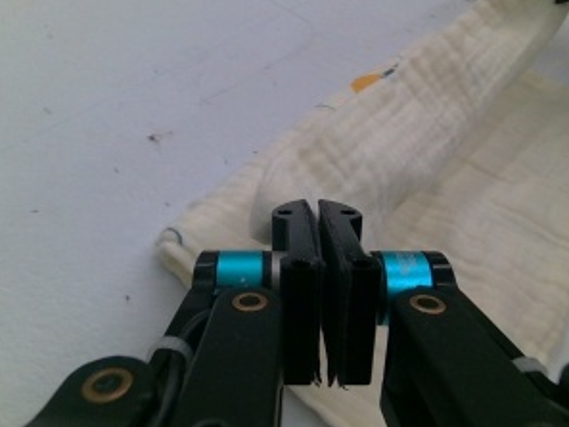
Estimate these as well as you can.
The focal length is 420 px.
pixel of the cloth ... (460, 159)
